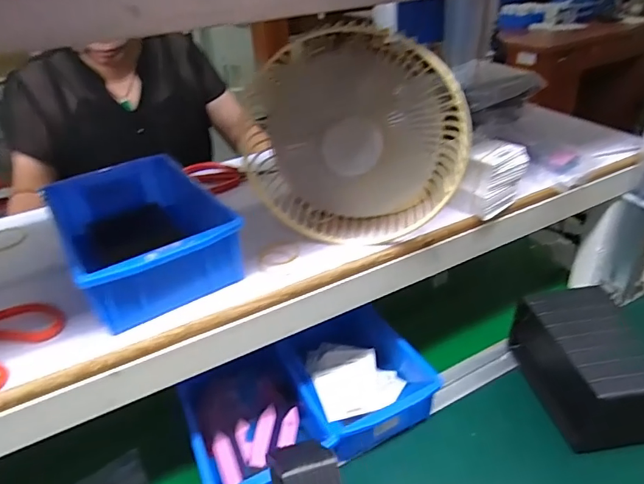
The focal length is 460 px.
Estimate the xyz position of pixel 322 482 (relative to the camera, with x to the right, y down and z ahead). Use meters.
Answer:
(0.000, 0.155, 0.300)

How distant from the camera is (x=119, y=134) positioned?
3.058 feet

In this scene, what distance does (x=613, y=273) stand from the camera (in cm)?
67.5

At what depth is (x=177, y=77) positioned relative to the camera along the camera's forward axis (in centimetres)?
98.6

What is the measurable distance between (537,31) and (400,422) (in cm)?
254.2

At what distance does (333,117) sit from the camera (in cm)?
44.9

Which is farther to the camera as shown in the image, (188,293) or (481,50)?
(481,50)

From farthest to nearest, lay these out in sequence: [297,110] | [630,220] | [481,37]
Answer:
[481,37] → [630,220] → [297,110]

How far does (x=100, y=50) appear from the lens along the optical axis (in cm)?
79.5

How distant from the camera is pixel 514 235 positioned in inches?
21.50

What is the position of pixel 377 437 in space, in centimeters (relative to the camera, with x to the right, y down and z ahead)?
(6.2, 21.7, 51.7)

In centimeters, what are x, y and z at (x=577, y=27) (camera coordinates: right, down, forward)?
(130.9, -110.0, 237.9)

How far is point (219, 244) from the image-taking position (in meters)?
0.38

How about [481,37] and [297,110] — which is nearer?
[297,110]

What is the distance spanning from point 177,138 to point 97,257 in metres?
0.57

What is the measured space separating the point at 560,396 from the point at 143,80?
2.974 ft

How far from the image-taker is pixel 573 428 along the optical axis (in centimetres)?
51.7

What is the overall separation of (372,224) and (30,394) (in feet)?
1.06

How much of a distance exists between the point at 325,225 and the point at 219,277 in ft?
0.42

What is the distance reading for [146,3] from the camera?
0.27 m

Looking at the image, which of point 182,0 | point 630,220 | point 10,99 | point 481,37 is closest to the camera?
point 182,0

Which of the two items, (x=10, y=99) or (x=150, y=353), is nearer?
(x=150, y=353)

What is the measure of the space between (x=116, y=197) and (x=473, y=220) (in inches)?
14.97
